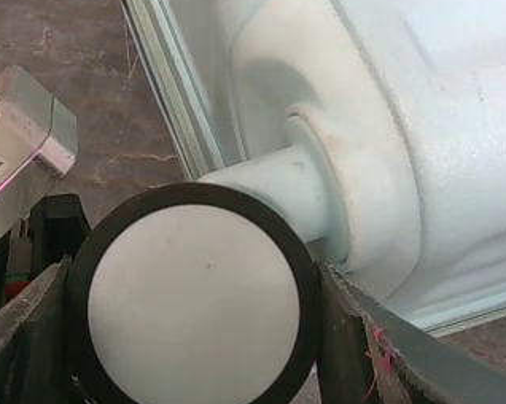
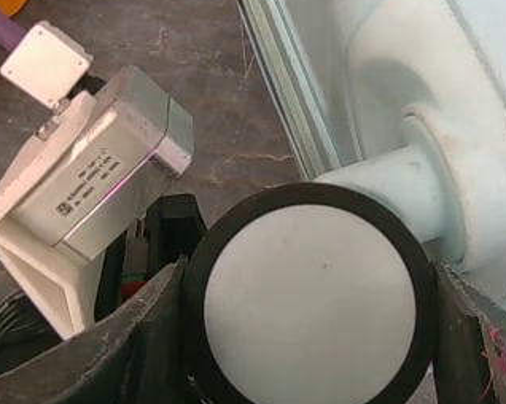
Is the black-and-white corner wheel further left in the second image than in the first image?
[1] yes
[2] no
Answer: 2
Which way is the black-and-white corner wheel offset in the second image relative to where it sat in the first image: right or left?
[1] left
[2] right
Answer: 2
